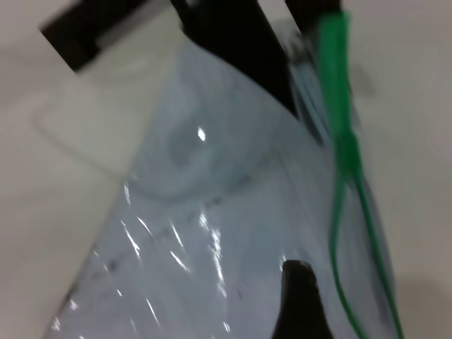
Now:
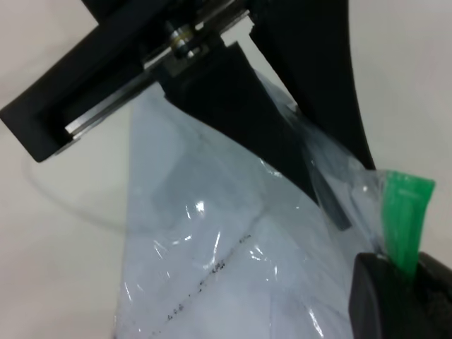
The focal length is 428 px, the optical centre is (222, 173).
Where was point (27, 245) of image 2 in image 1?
[47, 219]
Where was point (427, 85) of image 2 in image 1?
out of view
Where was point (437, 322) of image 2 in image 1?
on the gripper
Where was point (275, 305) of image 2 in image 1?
hidden
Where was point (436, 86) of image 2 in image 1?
out of view
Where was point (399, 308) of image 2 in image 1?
on the gripper
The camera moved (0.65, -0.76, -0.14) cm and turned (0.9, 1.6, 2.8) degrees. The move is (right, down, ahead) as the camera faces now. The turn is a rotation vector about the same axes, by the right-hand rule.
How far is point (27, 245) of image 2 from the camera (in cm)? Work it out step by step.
Same point in image 1: (47, 219)
Lens distortion: small
Corrected for the turn = (47, 219) rotated by (-0.9, -1.6, -2.8) degrees = (35, 235)
Disparity in y = 235 − 245 = -10 px
Pixels from centre = 235 − 173 = 62 px
Depth = (focal length × move down − pixels from centre × move ahead) ÷ disparity = (428 × (-0.76) − 62 × (-0.14)) ÷ (-10) = (-325.28 − (-8.68)) ÷ (-10) = -316.6 ÷ (-10) = 31.7 cm
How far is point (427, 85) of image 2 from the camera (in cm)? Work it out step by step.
Same point in image 1: out of view, so can't triangulate
Depth ≈ 31.6 cm
